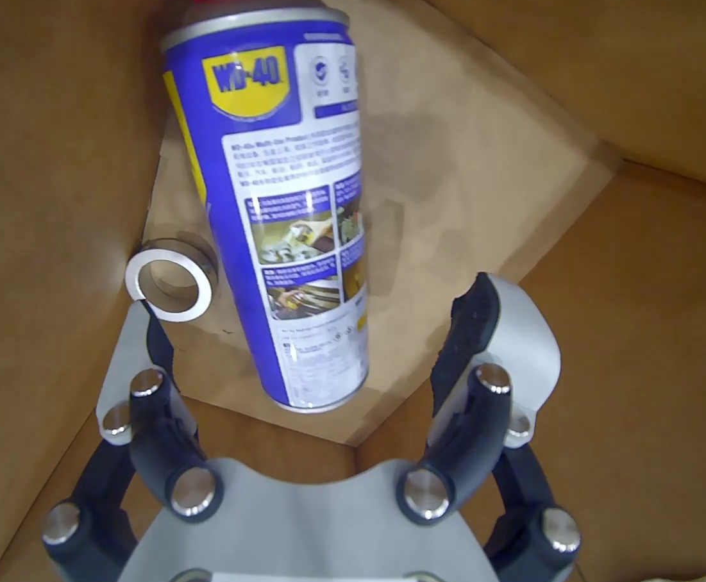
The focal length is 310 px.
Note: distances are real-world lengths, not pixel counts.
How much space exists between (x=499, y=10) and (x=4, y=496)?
286 mm

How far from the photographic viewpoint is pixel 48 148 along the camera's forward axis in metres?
0.065

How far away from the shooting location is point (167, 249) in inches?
6.17

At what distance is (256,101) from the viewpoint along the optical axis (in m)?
0.081

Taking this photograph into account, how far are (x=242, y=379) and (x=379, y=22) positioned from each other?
23.3cm

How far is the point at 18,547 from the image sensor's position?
0.413 ft

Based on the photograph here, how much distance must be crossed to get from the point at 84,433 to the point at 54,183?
19.3cm

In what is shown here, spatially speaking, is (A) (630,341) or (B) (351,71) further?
(A) (630,341)

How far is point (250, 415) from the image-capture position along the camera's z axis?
254 mm

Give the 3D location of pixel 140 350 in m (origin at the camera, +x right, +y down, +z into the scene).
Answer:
(-0.063, 0.018, 0.084)

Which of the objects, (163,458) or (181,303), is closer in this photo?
(163,458)

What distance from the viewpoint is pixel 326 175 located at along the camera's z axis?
0.099 meters

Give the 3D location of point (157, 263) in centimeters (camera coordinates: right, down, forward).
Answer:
(-11.8, -1.6, 16.9)

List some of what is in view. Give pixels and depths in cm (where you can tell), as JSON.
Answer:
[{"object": "cardboard box", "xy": [17, 147]}, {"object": "blue spray can", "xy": [281, 211], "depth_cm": 9.9}, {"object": "metal ring", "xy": [170, 279]}]

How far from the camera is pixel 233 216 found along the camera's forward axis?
0.328 ft

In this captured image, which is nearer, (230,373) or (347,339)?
(347,339)

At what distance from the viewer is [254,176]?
0.092m

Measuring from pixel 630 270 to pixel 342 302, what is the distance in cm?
14.8
